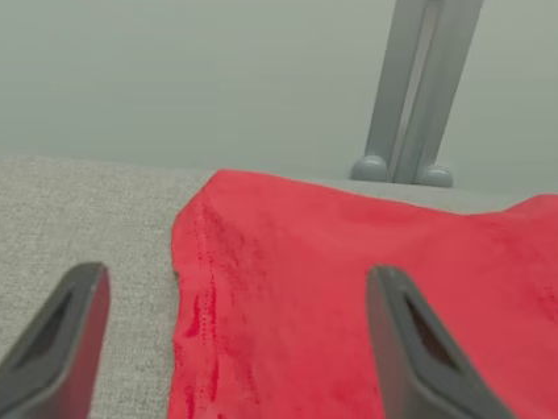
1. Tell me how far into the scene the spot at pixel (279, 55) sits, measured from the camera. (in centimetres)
Around 66 cm.
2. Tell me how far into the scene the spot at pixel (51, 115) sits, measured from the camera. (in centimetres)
Around 67 cm.
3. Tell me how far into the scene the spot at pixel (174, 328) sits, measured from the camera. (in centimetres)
Around 24 cm.
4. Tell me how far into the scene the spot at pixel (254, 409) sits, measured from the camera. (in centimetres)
Around 21 cm.
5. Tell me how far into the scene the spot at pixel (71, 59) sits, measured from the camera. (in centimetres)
Around 64 cm.
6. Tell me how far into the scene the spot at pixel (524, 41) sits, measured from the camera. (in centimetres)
Around 66 cm.
